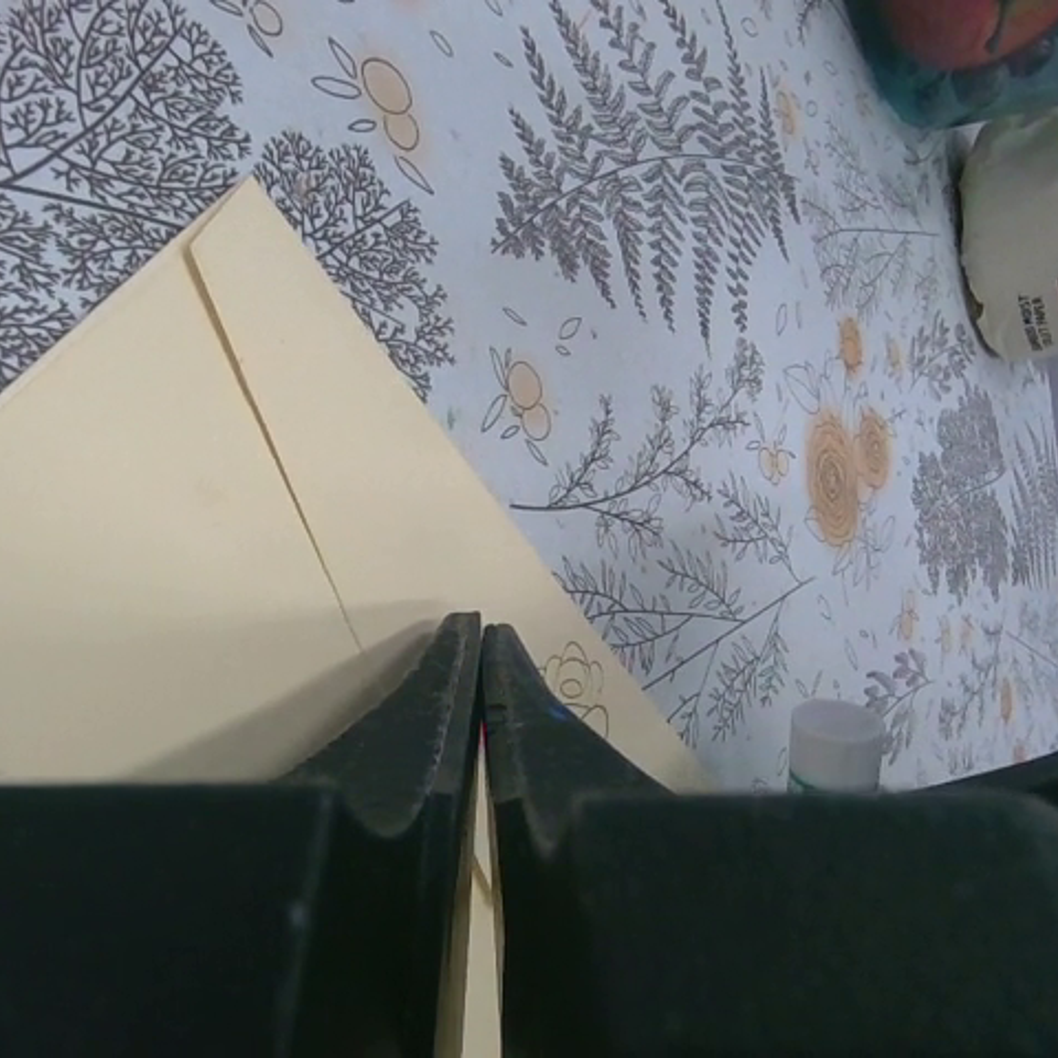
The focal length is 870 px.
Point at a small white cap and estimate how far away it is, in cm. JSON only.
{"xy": [836, 737], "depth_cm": 18.6}
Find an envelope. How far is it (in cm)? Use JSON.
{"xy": [199, 538], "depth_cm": 12.1}
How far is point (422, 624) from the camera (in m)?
0.15
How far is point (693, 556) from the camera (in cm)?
21.6
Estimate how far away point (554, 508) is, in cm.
17.8
